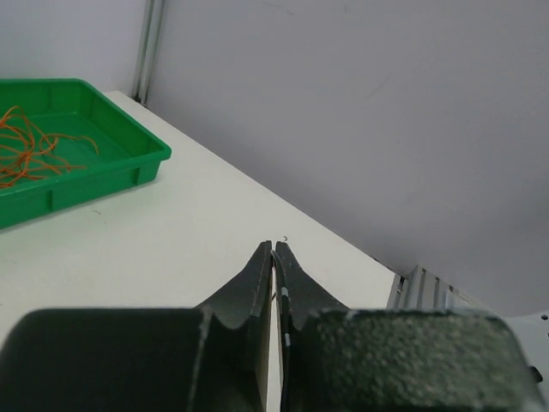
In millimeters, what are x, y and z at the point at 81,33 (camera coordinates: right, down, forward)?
(-351, -321, 599)

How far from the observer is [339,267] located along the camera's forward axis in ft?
1.865

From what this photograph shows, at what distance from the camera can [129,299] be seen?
0.376 meters

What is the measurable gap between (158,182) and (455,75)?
50.5 centimetres

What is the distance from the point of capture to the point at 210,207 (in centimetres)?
55.7

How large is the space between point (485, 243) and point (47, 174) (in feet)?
2.343

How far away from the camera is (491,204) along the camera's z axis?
0.568 meters

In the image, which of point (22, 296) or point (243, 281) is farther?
point (22, 296)

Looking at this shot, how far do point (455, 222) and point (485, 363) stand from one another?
65.1cm

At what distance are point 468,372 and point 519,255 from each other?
685mm

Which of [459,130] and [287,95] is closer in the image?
[459,130]

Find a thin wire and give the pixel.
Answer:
[274,258]

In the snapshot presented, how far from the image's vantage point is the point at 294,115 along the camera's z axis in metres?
0.659

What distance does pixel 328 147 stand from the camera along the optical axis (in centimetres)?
65.4

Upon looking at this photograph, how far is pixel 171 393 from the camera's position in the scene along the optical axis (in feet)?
0.095

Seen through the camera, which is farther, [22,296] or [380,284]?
[380,284]

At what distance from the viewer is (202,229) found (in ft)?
1.675

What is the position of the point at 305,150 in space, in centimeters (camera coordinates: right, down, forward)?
(5.9, -12.2, 67.7)
